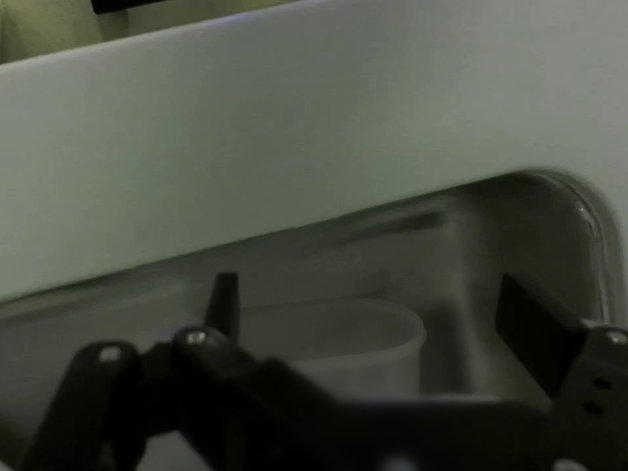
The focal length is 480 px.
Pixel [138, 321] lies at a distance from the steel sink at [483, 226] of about 27.0 cm.
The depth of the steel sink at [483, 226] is 37.3 cm.
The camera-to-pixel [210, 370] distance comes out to 10.1 cm.
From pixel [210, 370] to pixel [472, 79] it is 18.4 cm.
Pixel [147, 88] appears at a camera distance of 20.3 cm.
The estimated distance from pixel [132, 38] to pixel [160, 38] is 1.2 cm.
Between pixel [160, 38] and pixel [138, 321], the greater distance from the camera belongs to pixel [138, 321].
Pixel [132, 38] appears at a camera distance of 20.1 cm.
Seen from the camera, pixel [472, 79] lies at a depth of 22.4 cm.
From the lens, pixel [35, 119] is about 19.7 cm away.
